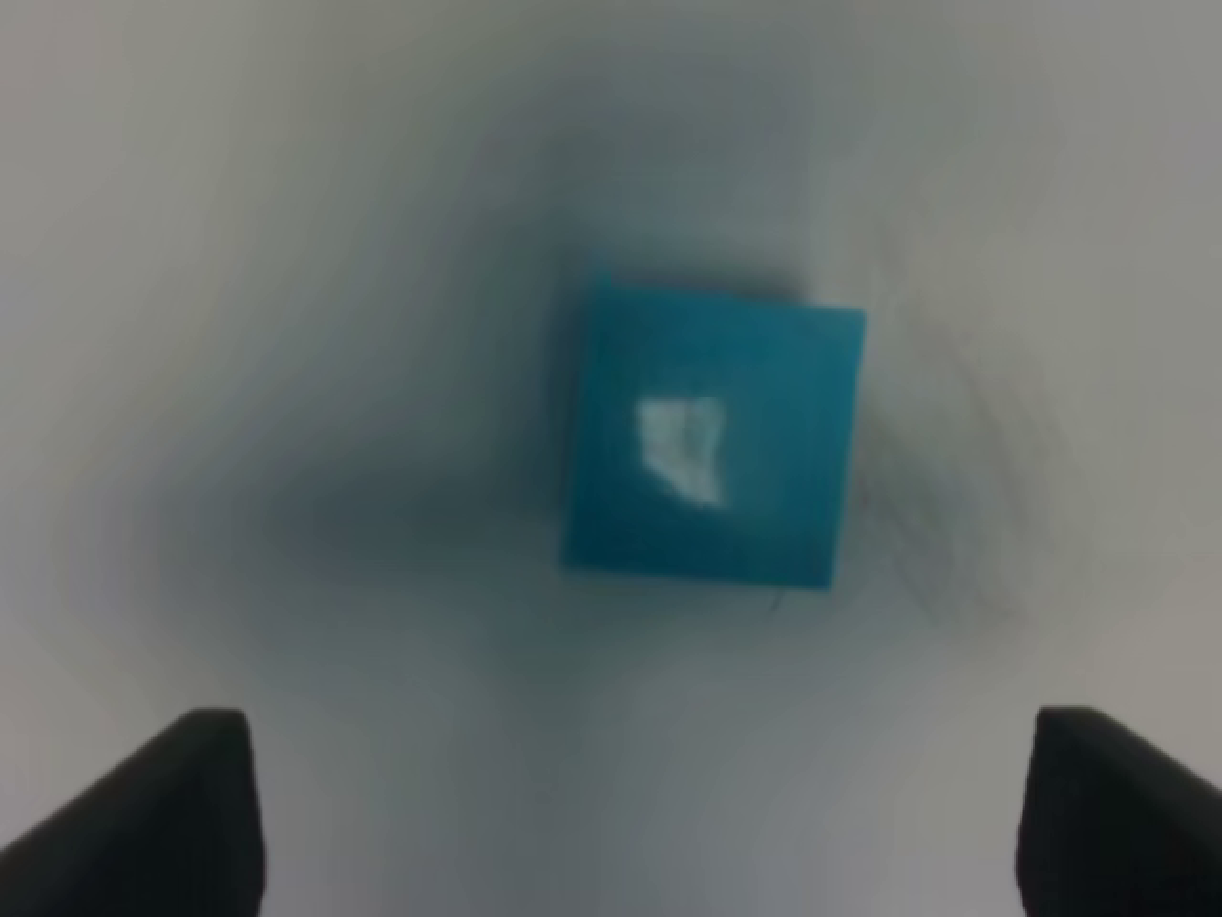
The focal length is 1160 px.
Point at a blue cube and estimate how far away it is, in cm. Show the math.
Position in the image: (715, 438)
Edges: (697, 576), (729, 297)
Size in pixels = √((729 - 697)² + (576 - 297)²) = 281 px
Actual size ≈ 4.4 cm
Depth = focal length × actual size / size in pixels = 1160 × 4.4 / 281 = 18.2 cm
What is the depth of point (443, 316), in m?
0.215
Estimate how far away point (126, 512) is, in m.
0.216
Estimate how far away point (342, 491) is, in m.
0.218
